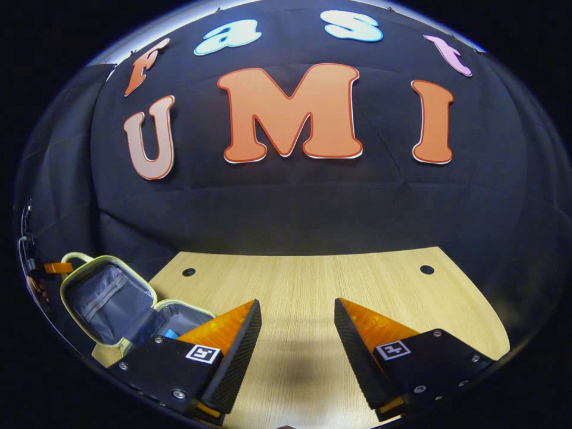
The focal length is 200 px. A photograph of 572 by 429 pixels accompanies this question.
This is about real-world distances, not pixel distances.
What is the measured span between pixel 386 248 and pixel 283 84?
2.126 ft

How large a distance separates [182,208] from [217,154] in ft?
0.781

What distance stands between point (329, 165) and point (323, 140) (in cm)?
7.3

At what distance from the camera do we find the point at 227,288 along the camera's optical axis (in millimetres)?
512

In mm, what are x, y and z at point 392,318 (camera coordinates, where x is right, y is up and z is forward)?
(260, -289, 353)

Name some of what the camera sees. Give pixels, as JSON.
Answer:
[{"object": "suitcase", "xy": [108, 301]}]

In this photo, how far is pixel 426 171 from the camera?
0.421 meters

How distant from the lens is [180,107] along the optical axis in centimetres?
41.1

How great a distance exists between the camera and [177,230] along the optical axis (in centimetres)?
61.1

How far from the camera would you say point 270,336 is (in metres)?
0.354

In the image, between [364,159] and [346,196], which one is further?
[346,196]

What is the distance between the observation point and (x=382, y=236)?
0.563 m

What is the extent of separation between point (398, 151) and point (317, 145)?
0.708 ft

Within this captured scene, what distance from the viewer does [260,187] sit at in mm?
506

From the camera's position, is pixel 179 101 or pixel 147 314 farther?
pixel 179 101

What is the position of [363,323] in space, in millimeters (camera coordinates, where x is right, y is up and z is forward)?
(49, -79, 97)

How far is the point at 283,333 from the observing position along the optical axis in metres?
0.359

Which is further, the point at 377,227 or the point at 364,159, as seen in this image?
the point at 377,227
